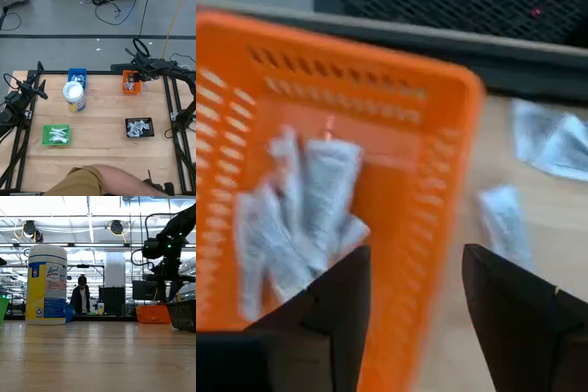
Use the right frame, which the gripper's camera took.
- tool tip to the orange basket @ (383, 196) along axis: 69 mm
